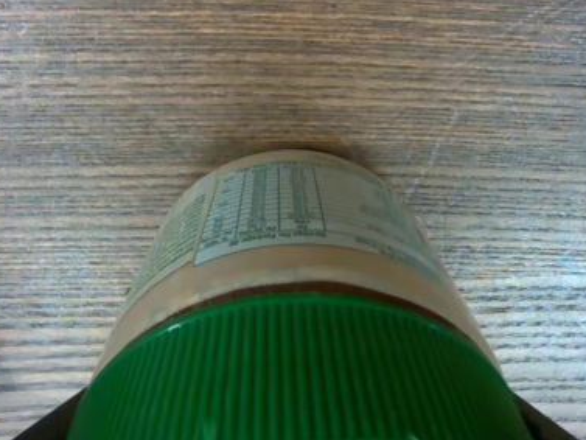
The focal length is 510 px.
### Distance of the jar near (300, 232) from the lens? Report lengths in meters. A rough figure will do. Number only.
0.08

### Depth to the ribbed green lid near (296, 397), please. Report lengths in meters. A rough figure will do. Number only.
0.05

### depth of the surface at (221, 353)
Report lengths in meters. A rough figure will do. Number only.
0.06

